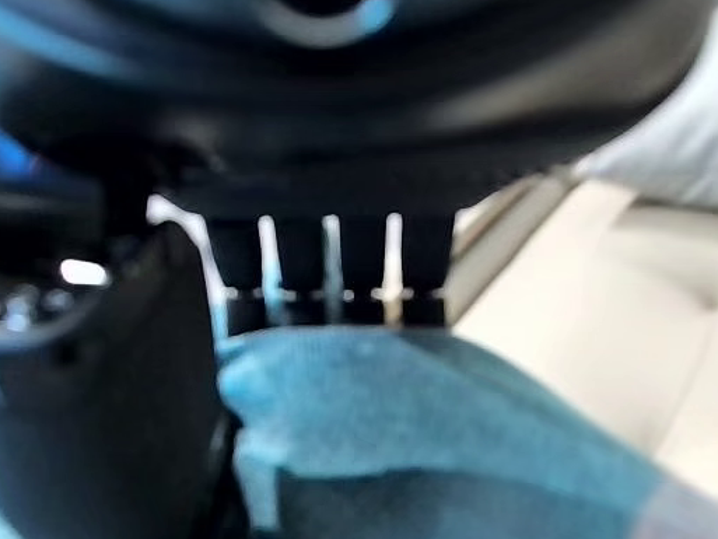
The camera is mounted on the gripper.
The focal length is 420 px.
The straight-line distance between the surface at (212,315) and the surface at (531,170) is 60 millimeters.
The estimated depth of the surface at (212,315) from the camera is 78 millimeters.
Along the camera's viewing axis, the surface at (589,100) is 57 millimeters out.
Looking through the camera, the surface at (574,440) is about 103 millimeters away.
